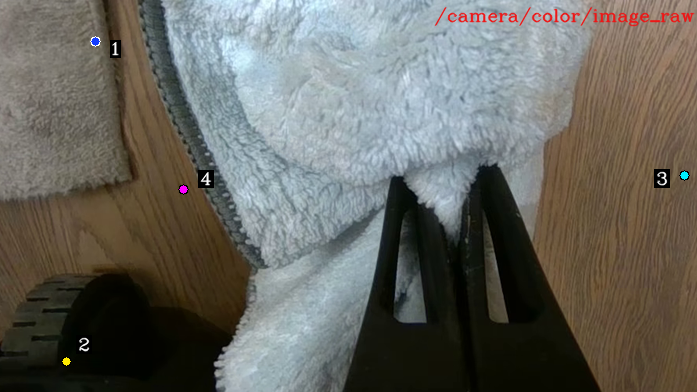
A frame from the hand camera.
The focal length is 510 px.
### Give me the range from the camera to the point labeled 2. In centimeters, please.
About 44.5 centimeters

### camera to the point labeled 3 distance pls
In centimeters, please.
About 42.1 centimeters

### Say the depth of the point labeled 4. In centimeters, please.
About 50.4 centimeters

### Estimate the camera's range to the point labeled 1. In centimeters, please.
About 45.1 centimeters

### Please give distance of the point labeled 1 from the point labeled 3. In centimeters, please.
About 53.4 centimeters

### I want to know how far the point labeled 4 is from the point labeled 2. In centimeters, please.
About 17.3 centimeters

